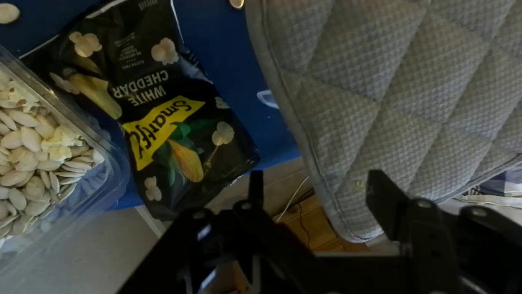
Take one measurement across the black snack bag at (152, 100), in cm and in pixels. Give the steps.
True size ≈ 16.1 cm
Edge pixels: (87, 17), (221, 189)
Size in pixels = √((221 − 87)² + (189 − 17)²) = 218 px
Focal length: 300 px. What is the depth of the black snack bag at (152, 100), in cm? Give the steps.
Depth = focal length × true size ÷ size in pixels = 300 × 16.1 ÷ 218 = 22.2 cm
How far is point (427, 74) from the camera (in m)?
0.179
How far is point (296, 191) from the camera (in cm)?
153.4
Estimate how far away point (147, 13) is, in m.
0.221
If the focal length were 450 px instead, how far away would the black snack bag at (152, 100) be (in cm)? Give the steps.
Depth = focal length × true size ÷ size in pixels = 450 × 16.1 ÷ 218 = 33.2 cm
